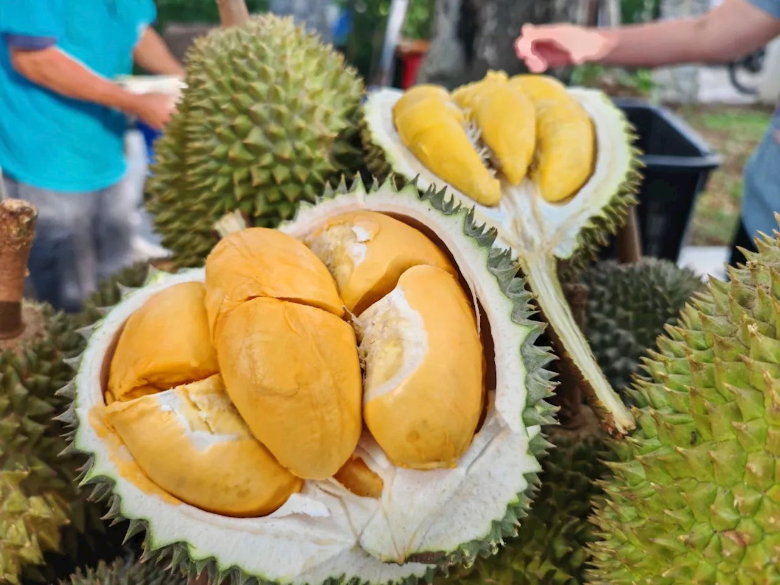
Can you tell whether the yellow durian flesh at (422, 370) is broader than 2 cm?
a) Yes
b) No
a

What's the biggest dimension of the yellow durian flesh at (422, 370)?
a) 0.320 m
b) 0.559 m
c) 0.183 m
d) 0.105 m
d

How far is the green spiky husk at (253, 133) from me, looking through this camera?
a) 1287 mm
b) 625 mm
b

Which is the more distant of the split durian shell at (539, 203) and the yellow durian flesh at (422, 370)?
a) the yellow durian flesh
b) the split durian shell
b

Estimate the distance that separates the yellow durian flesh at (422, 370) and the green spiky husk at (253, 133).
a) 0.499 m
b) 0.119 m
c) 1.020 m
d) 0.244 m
d

